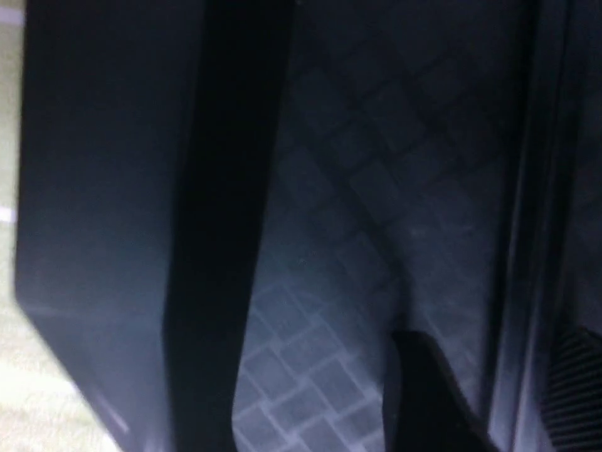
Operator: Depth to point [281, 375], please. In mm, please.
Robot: 126
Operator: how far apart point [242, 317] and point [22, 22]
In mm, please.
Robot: 74
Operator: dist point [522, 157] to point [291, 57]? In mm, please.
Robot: 49
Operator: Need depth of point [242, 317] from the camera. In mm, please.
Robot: 122
